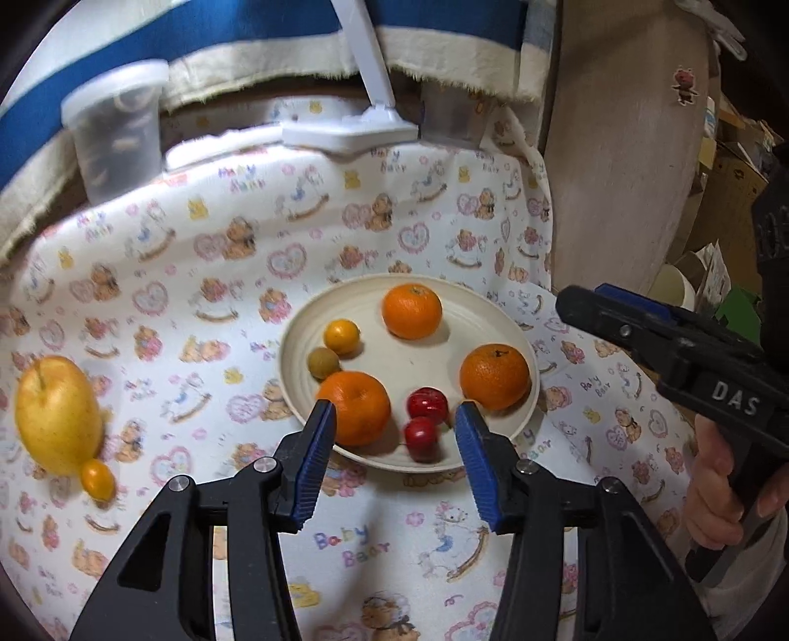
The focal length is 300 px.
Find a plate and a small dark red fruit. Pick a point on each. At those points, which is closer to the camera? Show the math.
Plate: at (407, 366), depth ≈ 23.5 cm
Small dark red fruit: at (425, 401), depth ≈ 18.6 cm
Depths: 18.6 < 23.5
Closer: small dark red fruit
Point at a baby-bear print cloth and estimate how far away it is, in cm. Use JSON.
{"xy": [171, 290], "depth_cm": 20.8}
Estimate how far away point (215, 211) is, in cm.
19.3
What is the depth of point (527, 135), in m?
0.301
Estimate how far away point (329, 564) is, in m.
0.125
